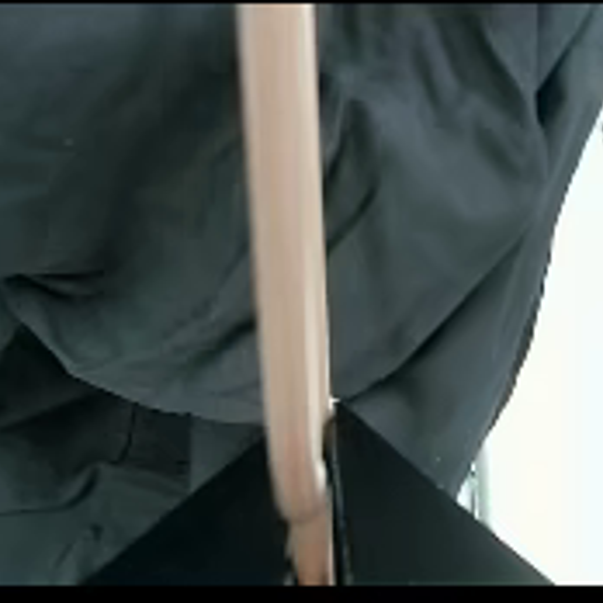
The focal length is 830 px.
- the spot at (490, 84) depth: 8.4 inches
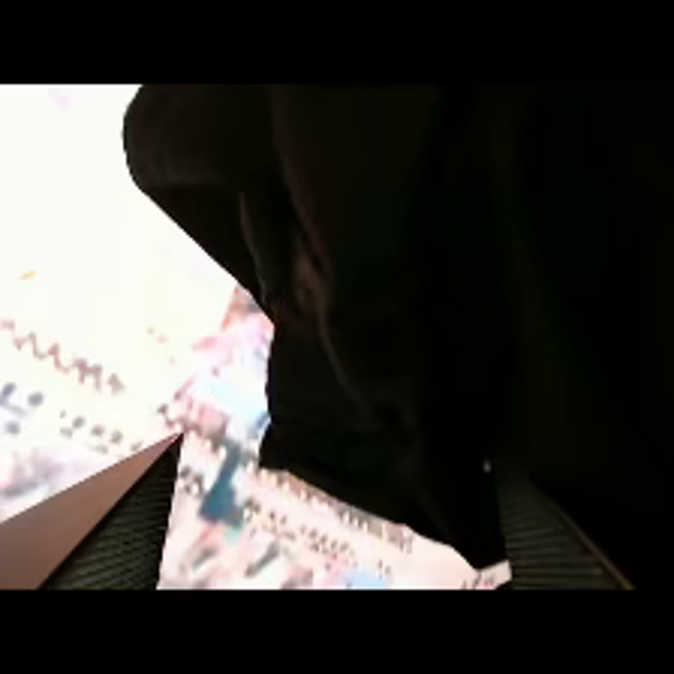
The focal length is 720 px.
- the spot at (145, 561) depth: 4.5 inches
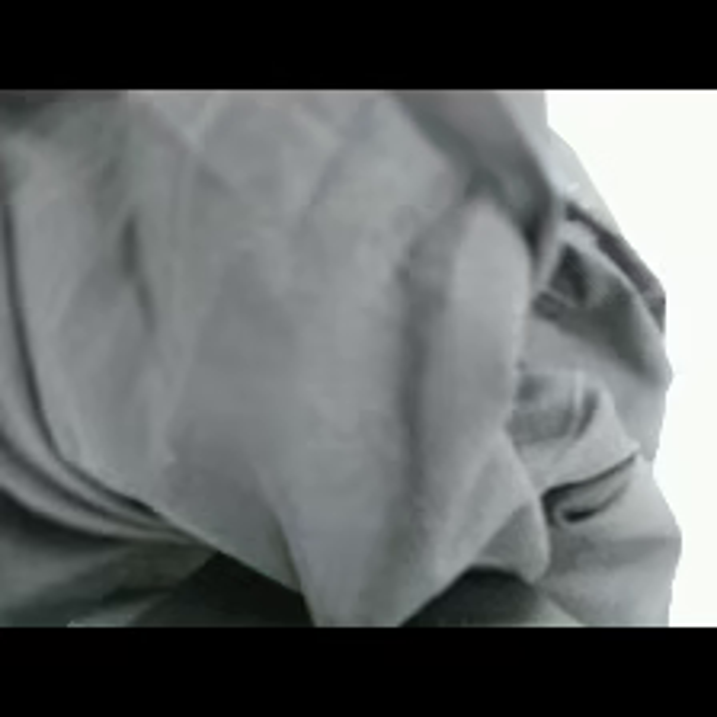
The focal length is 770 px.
- the spot at (680, 494) depth: 22.1 inches
